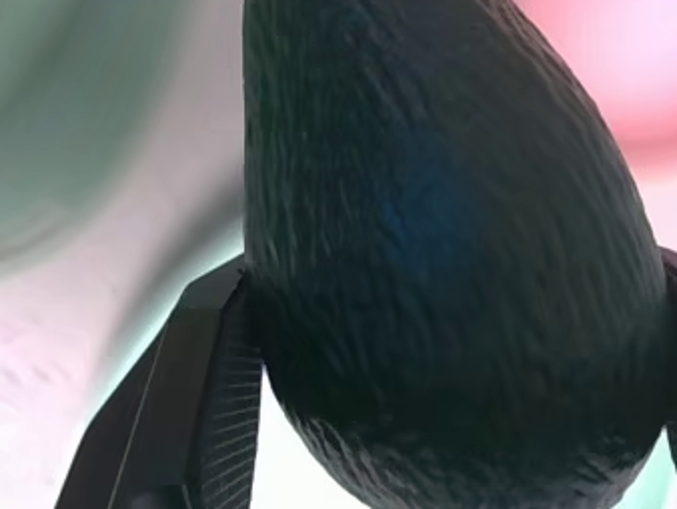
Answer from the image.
Operator: closest to cam between the spot at pixel x=99, y=173 and the spot at pixel x=517, y=413? Format: JSON
Robot: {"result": "spot at pixel x=517, y=413"}
Operator: Is it the spot at pixel x=221, y=129 or the toy avocado at x=455, y=231 that's farther from the camera? Format: JSON
Robot: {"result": "spot at pixel x=221, y=129"}
Operator: distance from camera to the spot at pixel x=207, y=483 in cm? Format: JSON
Robot: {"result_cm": 8.6}
